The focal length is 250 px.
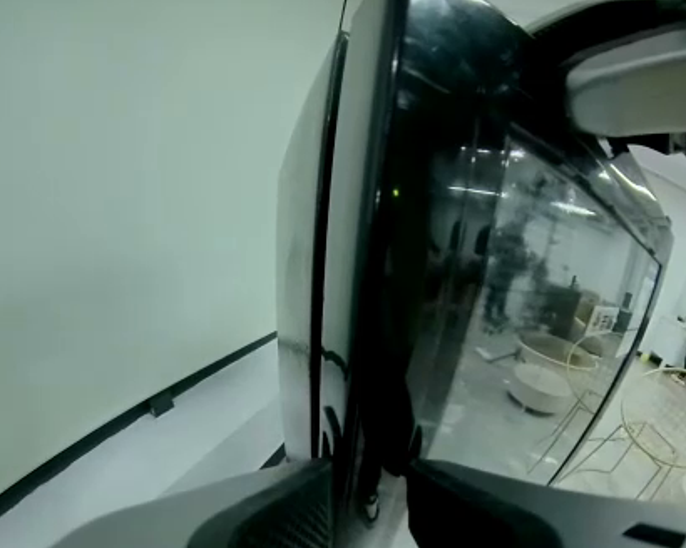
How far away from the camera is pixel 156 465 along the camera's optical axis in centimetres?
47.6

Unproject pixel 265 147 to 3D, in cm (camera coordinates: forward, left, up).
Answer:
(91.0, 28.3, 46.6)

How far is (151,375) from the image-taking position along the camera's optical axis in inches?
23.87

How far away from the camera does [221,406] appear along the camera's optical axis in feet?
2.346

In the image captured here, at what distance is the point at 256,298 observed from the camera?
0.996 metres

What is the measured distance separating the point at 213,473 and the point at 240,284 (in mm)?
629

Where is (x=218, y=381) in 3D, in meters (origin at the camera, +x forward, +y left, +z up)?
(0.831, 0.468, -0.374)

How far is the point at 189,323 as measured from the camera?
728 mm

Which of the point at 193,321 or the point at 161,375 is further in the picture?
the point at 193,321

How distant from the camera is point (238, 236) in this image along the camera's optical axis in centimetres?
87.6

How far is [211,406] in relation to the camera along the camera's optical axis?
27.90 inches

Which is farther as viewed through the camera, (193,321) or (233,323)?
(233,323)

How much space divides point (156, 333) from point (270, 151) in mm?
727

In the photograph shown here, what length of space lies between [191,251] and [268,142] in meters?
0.489

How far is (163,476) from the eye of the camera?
0.450 metres

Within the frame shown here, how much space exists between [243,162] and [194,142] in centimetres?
19.1

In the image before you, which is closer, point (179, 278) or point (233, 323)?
point (179, 278)
